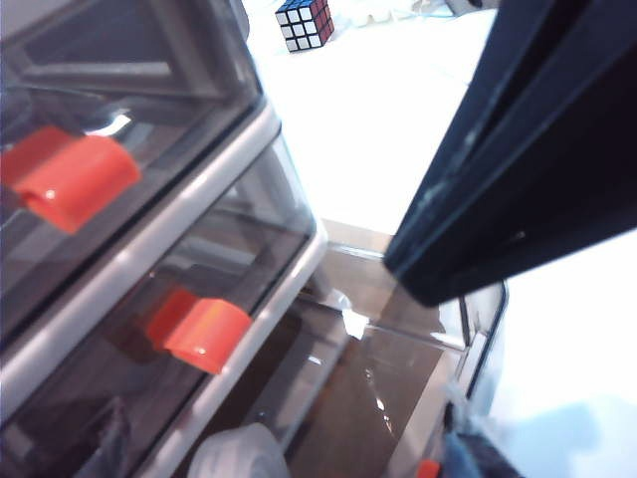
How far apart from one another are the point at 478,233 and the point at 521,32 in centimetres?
3.2

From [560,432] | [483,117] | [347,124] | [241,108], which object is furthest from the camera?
[347,124]

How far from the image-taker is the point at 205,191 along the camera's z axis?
112mm

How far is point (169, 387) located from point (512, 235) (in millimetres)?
97

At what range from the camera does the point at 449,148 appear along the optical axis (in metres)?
0.078

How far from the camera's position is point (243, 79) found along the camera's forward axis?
12.9 cm

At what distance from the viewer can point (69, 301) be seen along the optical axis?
0.088 m

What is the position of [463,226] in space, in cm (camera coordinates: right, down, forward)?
(2.3, -0.2, 7.5)

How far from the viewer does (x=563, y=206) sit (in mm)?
76

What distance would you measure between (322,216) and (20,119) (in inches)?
12.56

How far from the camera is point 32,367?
0.083m

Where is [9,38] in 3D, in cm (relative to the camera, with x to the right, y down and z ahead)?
(-5.8, -3.7, 8.1)

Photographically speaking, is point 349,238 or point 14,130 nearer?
point 14,130

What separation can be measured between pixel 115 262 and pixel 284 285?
0.071 metres

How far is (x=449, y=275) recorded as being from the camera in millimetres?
82

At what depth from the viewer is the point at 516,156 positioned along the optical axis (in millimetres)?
68

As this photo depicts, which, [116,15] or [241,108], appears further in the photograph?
[241,108]

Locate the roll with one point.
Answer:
(239, 453)
